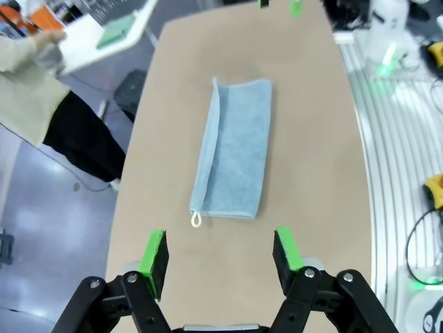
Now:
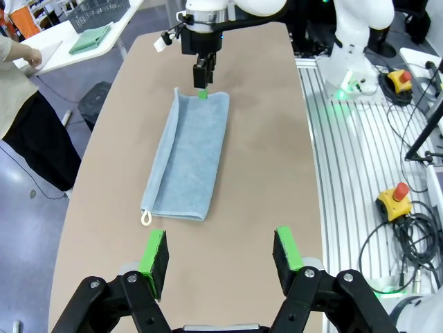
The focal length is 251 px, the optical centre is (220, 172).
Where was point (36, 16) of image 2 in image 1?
[56, 12]
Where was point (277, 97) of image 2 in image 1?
[321, 81]
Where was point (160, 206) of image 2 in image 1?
[209, 206]
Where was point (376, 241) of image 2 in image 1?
[422, 229]
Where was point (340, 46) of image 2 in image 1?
[382, 22]
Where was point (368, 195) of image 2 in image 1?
[415, 181]
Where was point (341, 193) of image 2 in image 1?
[389, 179]
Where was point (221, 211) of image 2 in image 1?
[271, 209]
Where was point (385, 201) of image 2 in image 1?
[432, 188]
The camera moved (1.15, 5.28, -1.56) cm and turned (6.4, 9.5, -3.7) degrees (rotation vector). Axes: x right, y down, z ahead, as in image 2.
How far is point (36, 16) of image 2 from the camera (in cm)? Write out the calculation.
Match in image 1: (56, 12)
Lens distortion: too large to triangulate
Estimated depth ~ 270.3 cm
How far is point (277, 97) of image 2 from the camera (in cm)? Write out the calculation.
Match in image 1: (321, 81)
Lens distortion: too large to triangulate
Estimated depth ~ 63.6 cm
